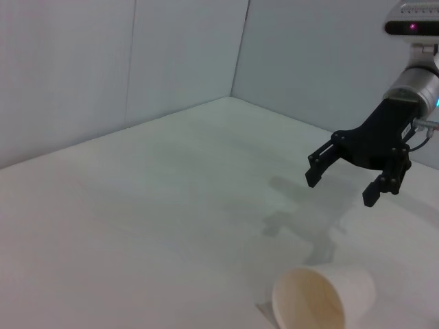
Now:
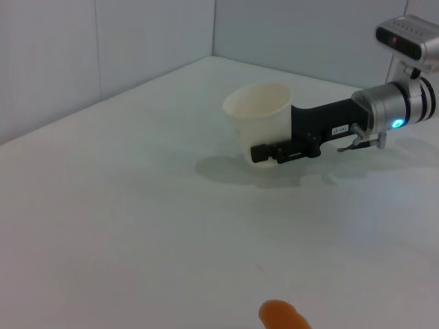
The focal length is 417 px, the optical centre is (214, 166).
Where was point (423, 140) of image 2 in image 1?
[423, 202]
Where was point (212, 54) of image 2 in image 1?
[230, 95]
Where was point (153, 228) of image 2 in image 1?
[161, 256]
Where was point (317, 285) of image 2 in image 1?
out of view
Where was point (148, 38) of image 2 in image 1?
[174, 74]
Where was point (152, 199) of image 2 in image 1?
[163, 229]
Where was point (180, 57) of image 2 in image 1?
[200, 94]
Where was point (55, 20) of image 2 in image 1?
[93, 51]
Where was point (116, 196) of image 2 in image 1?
[129, 221]
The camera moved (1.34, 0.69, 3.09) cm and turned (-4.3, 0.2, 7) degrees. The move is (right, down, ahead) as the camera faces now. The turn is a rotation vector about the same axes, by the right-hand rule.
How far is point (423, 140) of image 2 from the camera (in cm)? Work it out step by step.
Match in image 1: (423, 202)
Lens distortion: small
Without the rotation = (423, 202) rotated by (4.3, -0.2, -7) degrees = (422, 145)
Disparity in y = 145 − 140 = 5 px, too small to triangulate
Estimated depth ≈ 66.8 cm
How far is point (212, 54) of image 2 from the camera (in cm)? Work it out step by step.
Match in image 1: (230, 95)
Lens distortion: small
Without the rotation = (230, 95) rotated by (4.3, -0.2, -7) degrees = (218, 61)
Disparity in y = 61 − 54 = 7 px, too small to triangulate
Estimated depth ≈ 98.1 cm
